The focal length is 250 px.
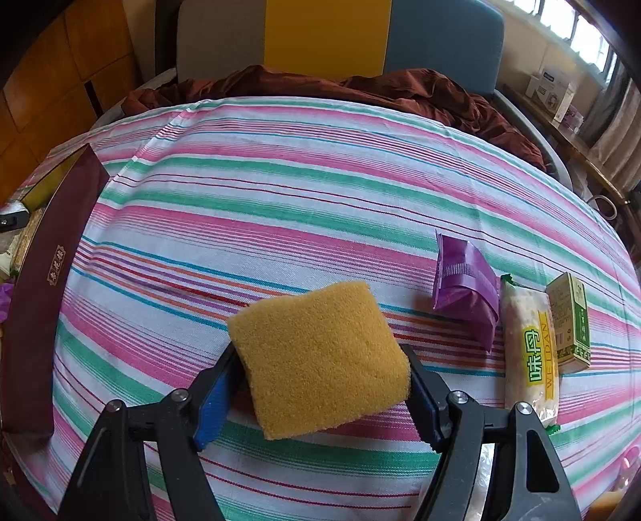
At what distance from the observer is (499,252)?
15.6 centimetres

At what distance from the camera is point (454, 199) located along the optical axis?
0.177 metres

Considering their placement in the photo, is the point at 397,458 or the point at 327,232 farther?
the point at 327,232

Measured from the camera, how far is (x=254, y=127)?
21.3 centimetres

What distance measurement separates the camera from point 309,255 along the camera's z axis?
14.6 centimetres

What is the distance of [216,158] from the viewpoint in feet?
0.614

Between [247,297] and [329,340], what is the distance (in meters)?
0.060

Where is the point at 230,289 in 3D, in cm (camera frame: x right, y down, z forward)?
(-5.0, 0.5, 13.3)

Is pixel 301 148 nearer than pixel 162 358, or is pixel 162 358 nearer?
pixel 162 358

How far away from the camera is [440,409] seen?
0.220 ft

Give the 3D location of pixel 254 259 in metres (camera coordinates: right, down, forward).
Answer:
(-0.038, -0.012, 0.143)

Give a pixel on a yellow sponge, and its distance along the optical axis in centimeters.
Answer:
(318,356), 8.9 centimeters

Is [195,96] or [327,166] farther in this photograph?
[195,96]

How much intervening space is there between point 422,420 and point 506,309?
10.0 cm

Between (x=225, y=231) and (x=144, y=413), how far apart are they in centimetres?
12.0

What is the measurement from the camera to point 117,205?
0.173 metres

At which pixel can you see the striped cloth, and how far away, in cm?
(280, 192), 16.9 cm

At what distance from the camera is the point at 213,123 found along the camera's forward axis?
0.221 m

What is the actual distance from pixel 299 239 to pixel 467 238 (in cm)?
12.5
